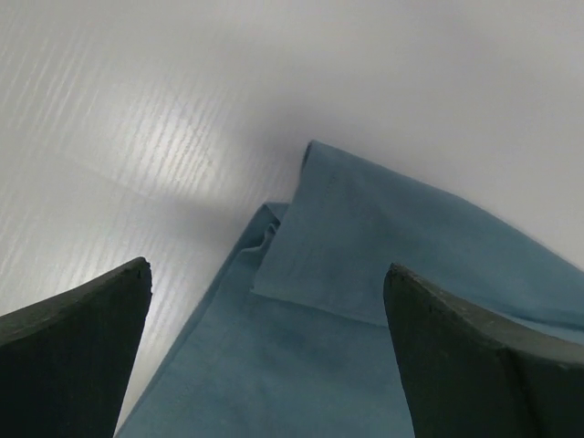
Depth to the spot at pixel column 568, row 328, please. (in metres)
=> 0.251 metres
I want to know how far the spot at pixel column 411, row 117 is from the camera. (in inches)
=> 8.7 inches
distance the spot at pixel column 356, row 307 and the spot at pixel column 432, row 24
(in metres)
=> 0.164 metres
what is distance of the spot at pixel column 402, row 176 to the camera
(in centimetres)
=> 22.6 centimetres
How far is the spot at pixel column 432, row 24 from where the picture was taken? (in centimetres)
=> 21.5 centimetres
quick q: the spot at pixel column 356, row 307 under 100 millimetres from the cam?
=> no
